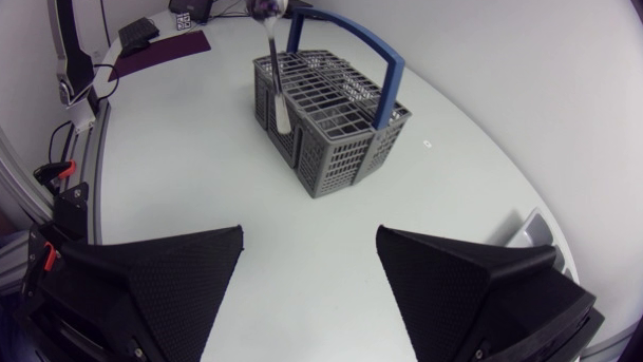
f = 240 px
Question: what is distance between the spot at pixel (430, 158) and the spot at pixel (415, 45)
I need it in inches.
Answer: Roughly 18.1 inches

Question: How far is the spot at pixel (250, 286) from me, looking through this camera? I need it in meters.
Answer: Roughly 0.255 meters

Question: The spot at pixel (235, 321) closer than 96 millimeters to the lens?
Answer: No

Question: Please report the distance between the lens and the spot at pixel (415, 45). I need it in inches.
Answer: Roughly 25.8 inches

